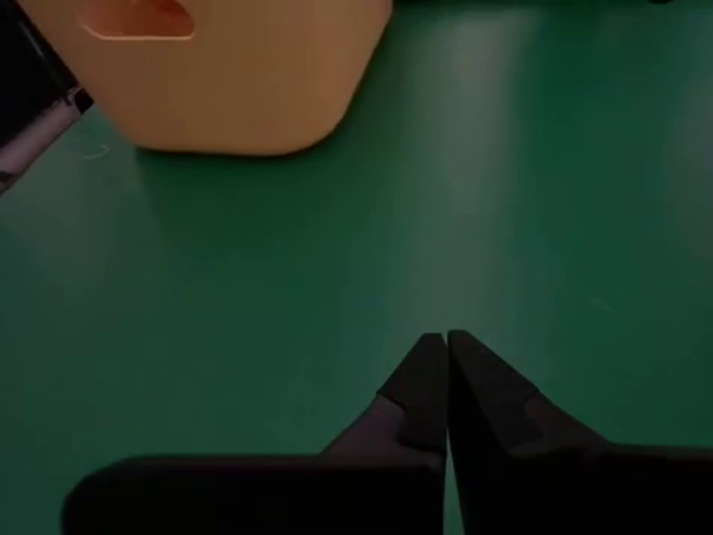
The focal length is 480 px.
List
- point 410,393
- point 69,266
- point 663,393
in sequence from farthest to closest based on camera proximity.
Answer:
point 69,266 > point 663,393 > point 410,393

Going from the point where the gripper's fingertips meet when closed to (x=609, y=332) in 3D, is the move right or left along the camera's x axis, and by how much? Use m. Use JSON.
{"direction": "right", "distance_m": 0.085}

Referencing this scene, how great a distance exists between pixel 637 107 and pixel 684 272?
0.137 m

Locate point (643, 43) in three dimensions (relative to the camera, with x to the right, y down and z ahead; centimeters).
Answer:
(21.1, -16.5, 34.0)

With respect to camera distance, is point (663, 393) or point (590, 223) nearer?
point (663, 393)

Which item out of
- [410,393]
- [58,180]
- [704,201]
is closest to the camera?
[410,393]

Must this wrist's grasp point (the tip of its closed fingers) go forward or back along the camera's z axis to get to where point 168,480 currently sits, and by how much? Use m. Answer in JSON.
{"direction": "back", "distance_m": 0.072}

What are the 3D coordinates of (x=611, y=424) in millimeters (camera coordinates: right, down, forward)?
(90, 55, 165)

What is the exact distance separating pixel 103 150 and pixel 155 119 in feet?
0.262

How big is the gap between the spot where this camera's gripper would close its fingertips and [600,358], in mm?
108

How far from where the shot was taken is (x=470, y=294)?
212mm

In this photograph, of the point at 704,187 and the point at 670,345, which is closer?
the point at 670,345

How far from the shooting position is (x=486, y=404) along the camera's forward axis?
0.227ft

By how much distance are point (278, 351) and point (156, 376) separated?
52 millimetres

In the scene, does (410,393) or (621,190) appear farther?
(621,190)

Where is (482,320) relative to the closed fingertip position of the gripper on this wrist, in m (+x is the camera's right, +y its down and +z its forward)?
(0.036, 0.004, 0.094)

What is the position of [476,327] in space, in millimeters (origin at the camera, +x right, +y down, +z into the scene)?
(50, 25, 200)

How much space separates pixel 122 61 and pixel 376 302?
184mm

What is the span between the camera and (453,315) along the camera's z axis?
8.11 inches

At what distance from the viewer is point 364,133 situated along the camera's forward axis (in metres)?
0.311

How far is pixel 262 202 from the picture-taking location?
279 millimetres

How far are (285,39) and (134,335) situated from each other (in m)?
0.158

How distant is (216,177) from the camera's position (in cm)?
30.2

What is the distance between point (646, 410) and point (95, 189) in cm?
32.1

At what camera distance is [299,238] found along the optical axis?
25.4cm

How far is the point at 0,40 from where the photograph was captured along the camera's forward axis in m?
2.202

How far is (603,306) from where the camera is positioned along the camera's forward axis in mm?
197
